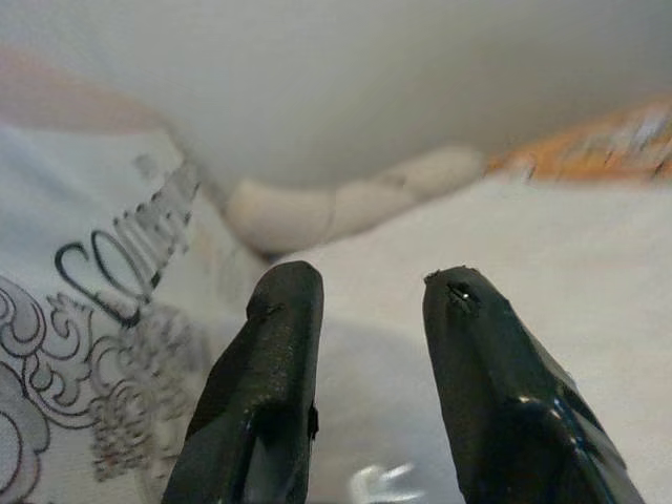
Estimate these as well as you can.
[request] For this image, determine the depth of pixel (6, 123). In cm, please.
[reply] Depth: 26.0 cm.
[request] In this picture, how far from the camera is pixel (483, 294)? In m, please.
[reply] Roughly 0.081 m.
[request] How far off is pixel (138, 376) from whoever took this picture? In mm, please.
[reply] Pixel (138, 376) sits about 219 mm away.
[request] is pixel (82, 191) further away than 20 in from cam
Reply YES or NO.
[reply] NO
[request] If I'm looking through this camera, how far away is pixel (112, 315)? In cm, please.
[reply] 23.3 cm from the camera.
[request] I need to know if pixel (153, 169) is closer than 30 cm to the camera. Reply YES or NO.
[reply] NO
